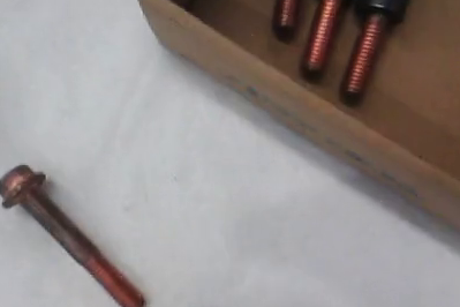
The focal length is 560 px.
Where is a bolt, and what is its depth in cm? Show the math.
Position in the image: (20, 187)
Opposite edges: (5, 174), (126, 278)
Span in pixels = sqrt((126 - 5)^2 + (278 - 174)^2) = 160 px
Physical span: about 5.8 cm
Depth = focal length * physical span / span in pixels = 560 * 5.8 / 160 = 20.3 cm
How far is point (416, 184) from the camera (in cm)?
17.8
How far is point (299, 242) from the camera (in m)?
0.211
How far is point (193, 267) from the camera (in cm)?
21.4
